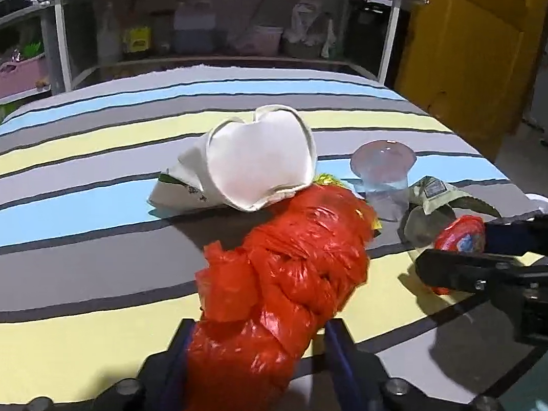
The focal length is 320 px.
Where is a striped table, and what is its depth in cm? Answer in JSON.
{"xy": [12, 214], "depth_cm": 17.5}
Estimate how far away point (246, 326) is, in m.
0.10
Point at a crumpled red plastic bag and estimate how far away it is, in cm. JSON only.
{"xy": [273, 301], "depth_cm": 10.5}
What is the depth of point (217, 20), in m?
0.94
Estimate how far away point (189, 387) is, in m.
0.10
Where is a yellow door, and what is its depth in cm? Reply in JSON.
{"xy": [473, 14], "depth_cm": 77.3}
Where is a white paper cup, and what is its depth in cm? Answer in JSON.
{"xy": [263, 165], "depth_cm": 12.4}
